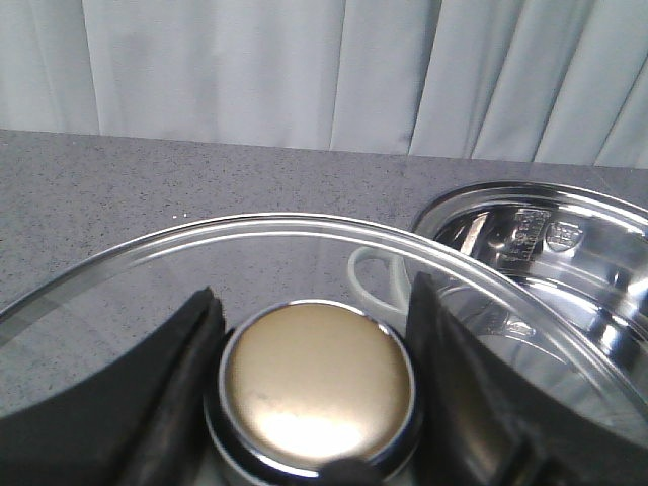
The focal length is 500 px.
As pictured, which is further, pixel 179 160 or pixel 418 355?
pixel 179 160

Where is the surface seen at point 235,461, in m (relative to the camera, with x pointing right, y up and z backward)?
(-0.016, -0.042, -0.088)

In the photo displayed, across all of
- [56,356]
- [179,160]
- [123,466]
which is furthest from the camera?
[179,160]

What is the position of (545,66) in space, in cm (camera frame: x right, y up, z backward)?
(29.3, 20.5, -66.6)

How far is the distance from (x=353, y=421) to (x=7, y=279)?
47.3cm

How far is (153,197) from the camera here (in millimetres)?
589

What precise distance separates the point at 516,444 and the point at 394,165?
645 millimetres

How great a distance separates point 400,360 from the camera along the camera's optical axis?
101 mm

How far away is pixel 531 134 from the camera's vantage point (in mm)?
729

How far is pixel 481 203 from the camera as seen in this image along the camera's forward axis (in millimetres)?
385

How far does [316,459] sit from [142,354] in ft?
0.11

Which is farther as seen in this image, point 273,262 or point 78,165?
point 78,165

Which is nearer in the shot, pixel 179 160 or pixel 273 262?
pixel 273 262

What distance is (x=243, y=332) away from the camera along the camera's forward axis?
10.4 cm

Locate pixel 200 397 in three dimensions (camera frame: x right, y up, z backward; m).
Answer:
(-0.024, -0.034, -0.096)

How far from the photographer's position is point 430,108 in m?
0.68

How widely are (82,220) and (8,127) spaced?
0.26m

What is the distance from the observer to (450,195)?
0.38 m

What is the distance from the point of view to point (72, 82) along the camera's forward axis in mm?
646

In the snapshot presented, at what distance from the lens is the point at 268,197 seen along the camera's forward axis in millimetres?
612

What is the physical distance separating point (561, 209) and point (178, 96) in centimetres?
49.6

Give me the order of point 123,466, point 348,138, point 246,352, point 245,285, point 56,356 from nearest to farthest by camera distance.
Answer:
point 123,466 < point 246,352 < point 56,356 < point 245,285 < point 348,138

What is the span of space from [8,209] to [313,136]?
38.4 cm
